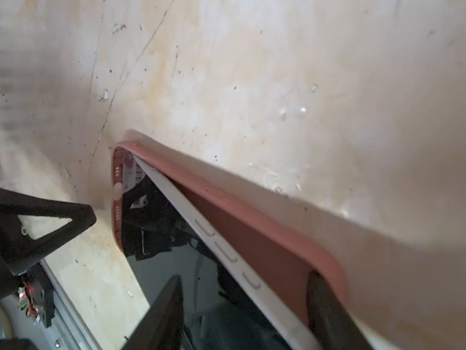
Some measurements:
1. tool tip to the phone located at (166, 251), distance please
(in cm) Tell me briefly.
Something like 6.1 centimeters.
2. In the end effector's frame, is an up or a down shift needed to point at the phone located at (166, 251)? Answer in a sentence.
It's down in the gripper's frame.
